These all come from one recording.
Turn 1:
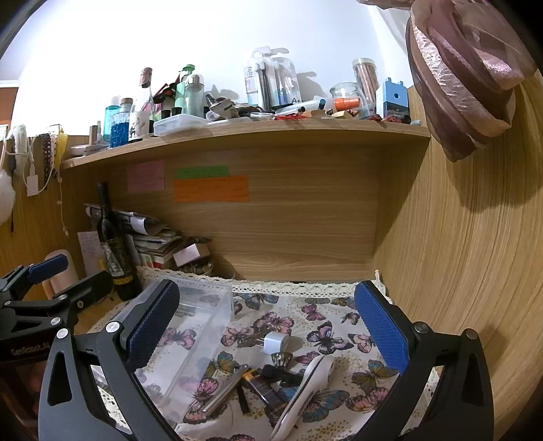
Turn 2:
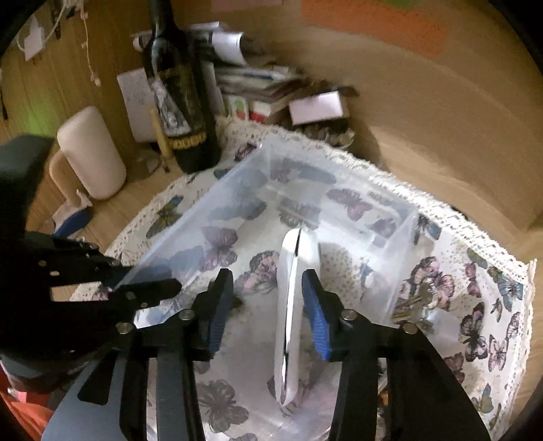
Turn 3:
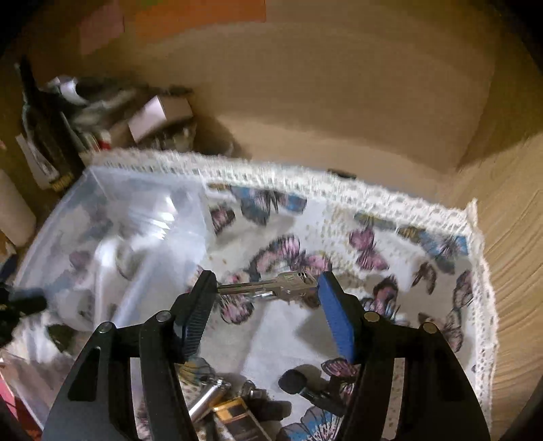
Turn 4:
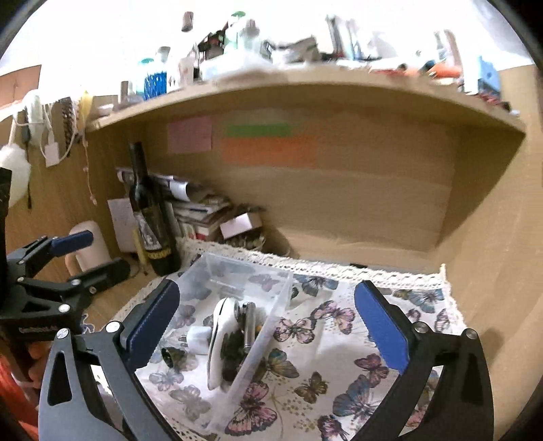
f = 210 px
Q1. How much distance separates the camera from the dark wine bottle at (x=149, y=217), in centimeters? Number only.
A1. 36.7

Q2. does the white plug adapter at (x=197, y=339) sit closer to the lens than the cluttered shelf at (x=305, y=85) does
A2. no

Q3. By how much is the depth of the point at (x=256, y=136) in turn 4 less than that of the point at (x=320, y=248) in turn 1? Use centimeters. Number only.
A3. 9.1

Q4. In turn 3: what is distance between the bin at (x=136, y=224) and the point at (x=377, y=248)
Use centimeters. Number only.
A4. 27.6

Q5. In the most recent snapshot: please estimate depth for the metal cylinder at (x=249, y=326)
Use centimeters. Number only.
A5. 28.3

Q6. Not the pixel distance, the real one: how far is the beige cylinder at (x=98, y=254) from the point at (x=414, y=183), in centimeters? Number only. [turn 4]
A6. 68.9

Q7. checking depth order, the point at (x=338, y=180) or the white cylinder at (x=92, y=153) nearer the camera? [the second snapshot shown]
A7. point at (x=338, y=180)

